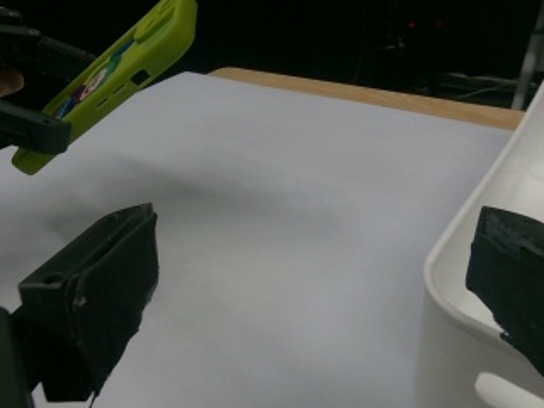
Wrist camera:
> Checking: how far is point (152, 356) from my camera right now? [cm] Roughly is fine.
23 cm
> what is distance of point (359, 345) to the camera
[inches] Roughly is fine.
9 in
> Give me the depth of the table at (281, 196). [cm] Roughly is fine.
34 cm
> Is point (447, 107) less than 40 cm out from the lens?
No
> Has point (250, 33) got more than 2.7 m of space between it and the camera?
No
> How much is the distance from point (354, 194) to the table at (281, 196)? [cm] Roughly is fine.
7 cm
